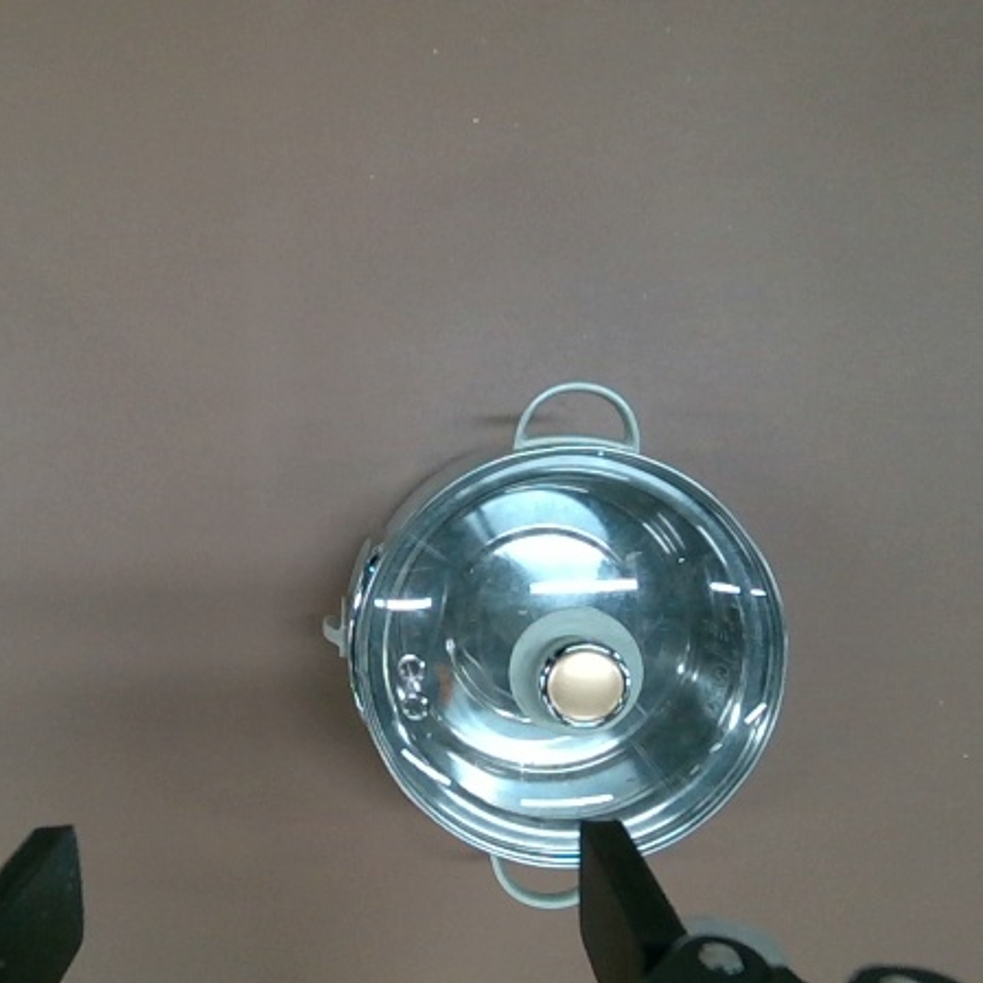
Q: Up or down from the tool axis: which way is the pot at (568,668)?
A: Down.
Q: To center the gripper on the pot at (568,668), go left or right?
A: Right.
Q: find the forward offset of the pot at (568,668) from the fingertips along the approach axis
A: Around 25.0 cm.
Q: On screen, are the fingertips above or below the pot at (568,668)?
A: Below.
